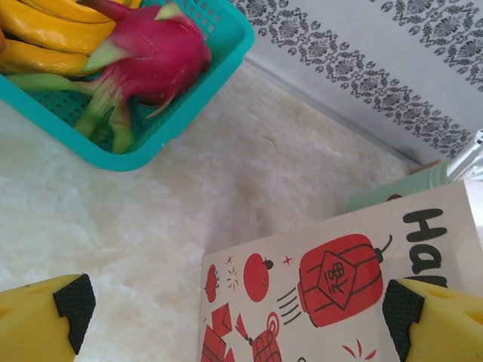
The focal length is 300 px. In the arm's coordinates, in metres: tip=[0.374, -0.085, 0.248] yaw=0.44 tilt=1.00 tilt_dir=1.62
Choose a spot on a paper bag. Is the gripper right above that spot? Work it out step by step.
Paper bag: at (400, 256)
Spot straight below the gripper: (110, 310)
Error right in the image ≈ 0.088 m
Error up in the image ≈ 0.020 m
Image right, in the arm's axes = (cos(yaw), sin(yaw)) = (cos(0.44), sin(0.44)) = (0.905, 0.426)
Image up, in the arm's axes = (-sin(yaw), cos(yaw)) = (-0.426, 0.905)
Move = error right × image right + error up × image up = 0.088 × (0.905, 0.426) + 0.020 × (-0.426, 0.905) = (0.071, 0.056) m
New position = tip + move = (0.374, -0.085) + (0.071, 0.056) = (0.445, -0.029) m
Length of the move = √(0.071² + 0.056²) = 0.090 m
Lined up (within 0.02 m)? 0.090 ≥ 0.02, so no
